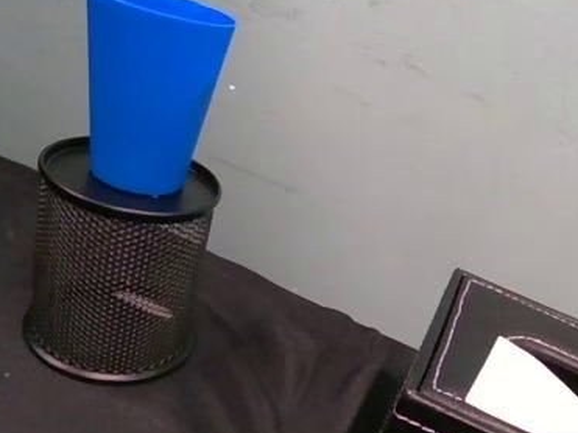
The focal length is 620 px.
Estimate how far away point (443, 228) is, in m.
0.695
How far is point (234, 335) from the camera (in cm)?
36.9
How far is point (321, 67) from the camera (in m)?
0.668
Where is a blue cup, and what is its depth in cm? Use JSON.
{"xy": [156, 41], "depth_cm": 24.1}
